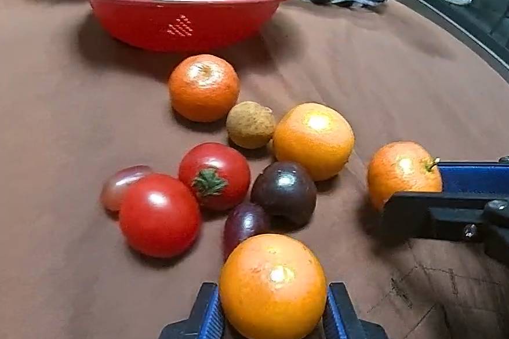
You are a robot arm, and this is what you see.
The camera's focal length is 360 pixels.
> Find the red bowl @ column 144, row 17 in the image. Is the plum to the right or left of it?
right
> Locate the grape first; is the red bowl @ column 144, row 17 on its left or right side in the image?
left
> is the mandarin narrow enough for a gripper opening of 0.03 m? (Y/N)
N
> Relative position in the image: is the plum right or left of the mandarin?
right
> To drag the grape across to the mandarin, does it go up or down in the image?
up
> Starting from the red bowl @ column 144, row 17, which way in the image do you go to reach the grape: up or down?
down
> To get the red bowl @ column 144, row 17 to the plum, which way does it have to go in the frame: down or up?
down
